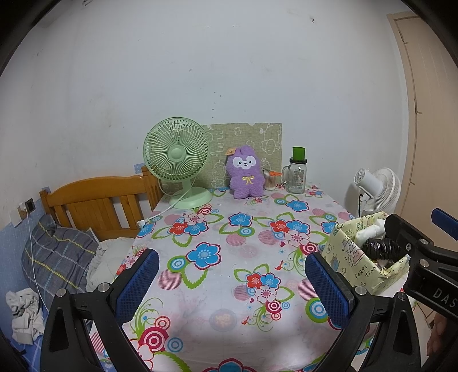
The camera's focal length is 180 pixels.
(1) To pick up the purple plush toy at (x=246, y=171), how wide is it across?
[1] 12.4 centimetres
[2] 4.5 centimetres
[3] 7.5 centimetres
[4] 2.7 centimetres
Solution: 1
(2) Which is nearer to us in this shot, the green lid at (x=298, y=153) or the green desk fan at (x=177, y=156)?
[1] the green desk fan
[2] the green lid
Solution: 1
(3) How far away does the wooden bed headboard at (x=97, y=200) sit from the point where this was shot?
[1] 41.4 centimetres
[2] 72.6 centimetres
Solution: 2
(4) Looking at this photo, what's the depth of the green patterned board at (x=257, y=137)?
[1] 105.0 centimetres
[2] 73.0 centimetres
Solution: 2
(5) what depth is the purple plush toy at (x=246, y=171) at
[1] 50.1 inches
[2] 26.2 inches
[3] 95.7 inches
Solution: 2
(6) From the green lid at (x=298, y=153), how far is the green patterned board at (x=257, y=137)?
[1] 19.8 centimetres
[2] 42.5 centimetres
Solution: 1
